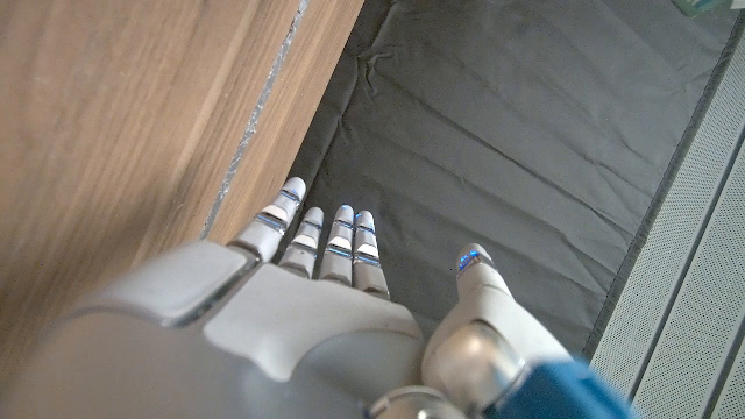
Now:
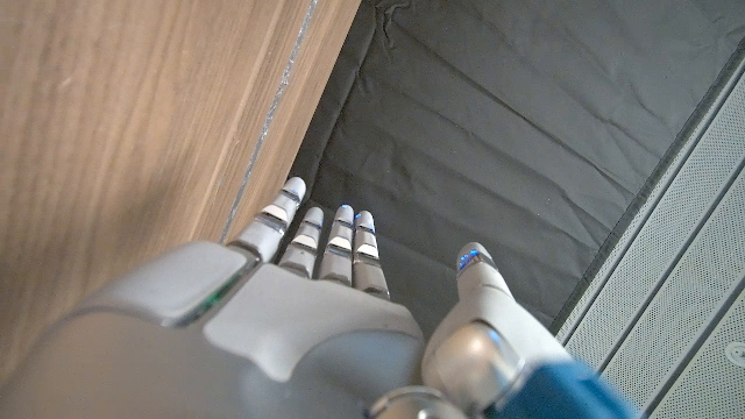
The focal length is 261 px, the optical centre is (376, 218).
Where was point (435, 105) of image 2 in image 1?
[424, 151]
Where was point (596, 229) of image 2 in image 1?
[601, 274]
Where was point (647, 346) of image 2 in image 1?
[664, 395]
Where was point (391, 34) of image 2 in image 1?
[374, 82]
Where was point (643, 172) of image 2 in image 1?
[638, 212]
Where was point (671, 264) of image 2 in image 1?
[669, 301]
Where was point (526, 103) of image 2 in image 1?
[516, 147]
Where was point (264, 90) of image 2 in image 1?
[222, 140]
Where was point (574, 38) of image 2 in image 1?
[555, 85]
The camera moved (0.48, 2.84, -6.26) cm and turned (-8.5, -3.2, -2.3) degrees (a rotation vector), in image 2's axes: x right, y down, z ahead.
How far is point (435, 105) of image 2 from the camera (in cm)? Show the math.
Match in image 1: (424, 151)
Lens distortion: small, but non-square pixels can throw off triangulation
Depth: about 57.6 cm
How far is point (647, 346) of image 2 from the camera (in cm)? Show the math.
Match in image 1: (664, 395)
Lens distortion: small, but non-square pixels can throw off triangulation
Depth: about 105.7 cm
